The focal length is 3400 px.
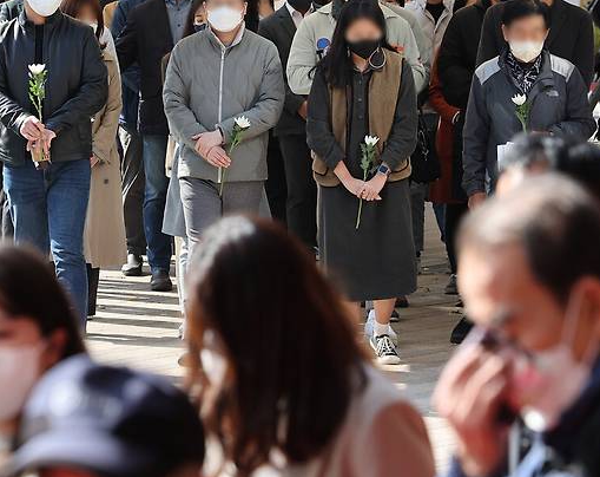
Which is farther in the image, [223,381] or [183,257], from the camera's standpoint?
[183,257]

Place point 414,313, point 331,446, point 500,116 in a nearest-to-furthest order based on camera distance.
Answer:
1. point 331,446
2. point 500,116
3. point 414,313

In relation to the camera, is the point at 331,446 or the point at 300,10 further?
the point at 300,10

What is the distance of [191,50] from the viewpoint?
58.6 ft

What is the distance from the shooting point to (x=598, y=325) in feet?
15.3

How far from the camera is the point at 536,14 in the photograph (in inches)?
658

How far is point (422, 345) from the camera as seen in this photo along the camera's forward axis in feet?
59.5

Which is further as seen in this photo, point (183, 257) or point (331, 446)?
point (183, 257)

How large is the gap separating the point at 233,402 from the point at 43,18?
11.4m

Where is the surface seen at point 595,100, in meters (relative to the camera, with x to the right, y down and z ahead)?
(1.87, -0.87, 21.51)

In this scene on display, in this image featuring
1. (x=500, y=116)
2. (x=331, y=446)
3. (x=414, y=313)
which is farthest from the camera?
(x=414, y=313)

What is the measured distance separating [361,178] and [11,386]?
35.8ft

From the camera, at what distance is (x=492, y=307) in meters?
4.71

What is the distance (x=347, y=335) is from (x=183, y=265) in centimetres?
1199

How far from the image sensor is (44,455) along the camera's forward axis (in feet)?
14.2

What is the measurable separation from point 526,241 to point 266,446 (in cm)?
172

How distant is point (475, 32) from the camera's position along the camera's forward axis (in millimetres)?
19680

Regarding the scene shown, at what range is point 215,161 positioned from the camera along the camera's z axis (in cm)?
1744

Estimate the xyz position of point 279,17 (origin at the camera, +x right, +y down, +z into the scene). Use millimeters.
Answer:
(-121, -1337, 20541)

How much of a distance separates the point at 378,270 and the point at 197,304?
11163 mm

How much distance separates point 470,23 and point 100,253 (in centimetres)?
257

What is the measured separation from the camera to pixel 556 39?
60.6 ft

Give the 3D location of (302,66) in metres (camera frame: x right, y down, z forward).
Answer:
(0.01, -0.93, 18.39)
